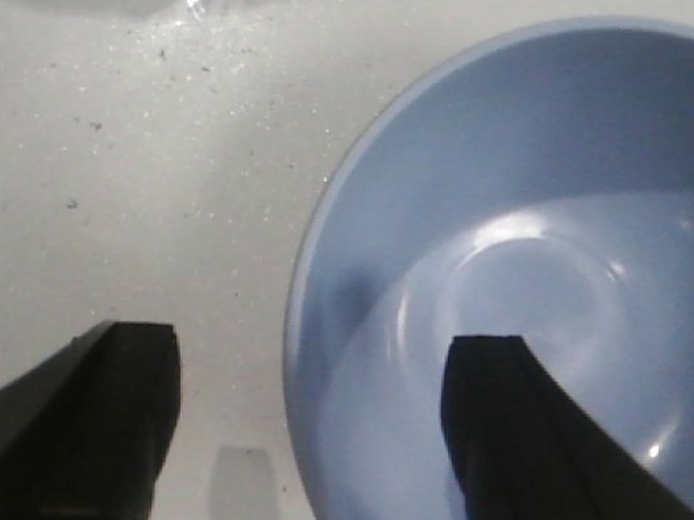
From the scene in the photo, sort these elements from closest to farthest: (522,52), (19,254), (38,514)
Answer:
(38,514) < (522,52) < (19,254)

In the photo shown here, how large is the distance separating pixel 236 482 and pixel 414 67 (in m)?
0.129

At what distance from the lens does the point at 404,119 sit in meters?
0.140

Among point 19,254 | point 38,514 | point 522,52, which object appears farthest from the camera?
point 19,254

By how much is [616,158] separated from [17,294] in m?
0.166

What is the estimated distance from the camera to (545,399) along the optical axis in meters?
0.096

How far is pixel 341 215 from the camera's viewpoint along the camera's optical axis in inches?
5.66

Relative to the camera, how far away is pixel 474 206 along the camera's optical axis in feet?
0.596

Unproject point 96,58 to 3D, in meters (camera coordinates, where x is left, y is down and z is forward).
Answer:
(0.073, -0.059, 0.184)

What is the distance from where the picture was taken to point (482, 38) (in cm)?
19.3

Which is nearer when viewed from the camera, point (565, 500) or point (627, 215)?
point (565, 500)

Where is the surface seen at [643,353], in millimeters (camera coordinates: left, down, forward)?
(-84, 26, 190)

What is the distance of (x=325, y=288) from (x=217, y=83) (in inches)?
3.04

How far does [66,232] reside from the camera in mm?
180

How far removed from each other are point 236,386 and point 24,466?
0.349 feet

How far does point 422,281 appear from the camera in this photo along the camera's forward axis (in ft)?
0.613

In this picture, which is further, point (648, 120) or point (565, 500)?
point (648, 120)

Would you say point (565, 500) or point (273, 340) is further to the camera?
point (273, 340)

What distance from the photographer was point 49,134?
0.182 m

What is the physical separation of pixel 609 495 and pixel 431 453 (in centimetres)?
10.5

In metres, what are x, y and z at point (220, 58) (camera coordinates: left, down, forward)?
(0.037, -0.060, 0.187)

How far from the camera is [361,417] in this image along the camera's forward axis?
0.554 feet
